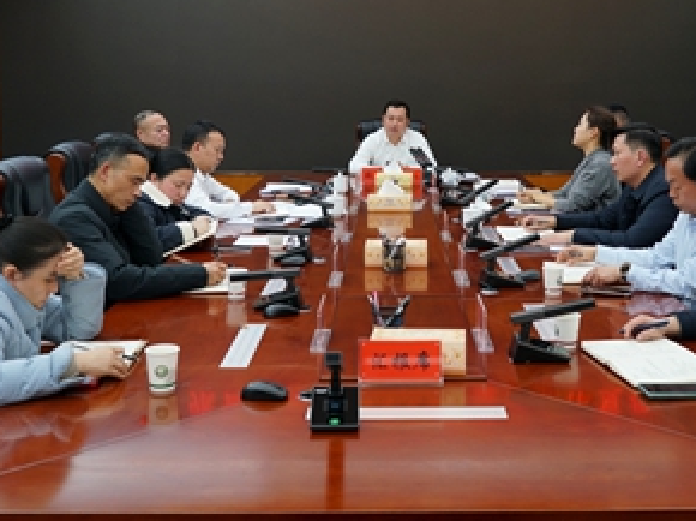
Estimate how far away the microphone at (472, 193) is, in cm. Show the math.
Opposite edges: (440, 200), (498, 182)
Actual span parallel to the image plane: about 31.0 cm
Apparent span = sqrt((498 - 440)^2 + (200 - 182)^2) = 61 px
Focal length: about 990 px
Distance from the camera = focal length * actual span / apparent span = 990 * 31.0 / 61 = 503.1 cm
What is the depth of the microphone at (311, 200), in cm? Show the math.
Opposite edges: (288, 195), (333, 202)
Actual span parallel to the image plane: about 19.9 cm
Apparent span = sqrt((333 - 288)^2 + (202 - 195)^2) = 46 px
Distance from the camera = focal length * actual span / apparent span = 990 * 19.9 / 46 = 428.3 cm
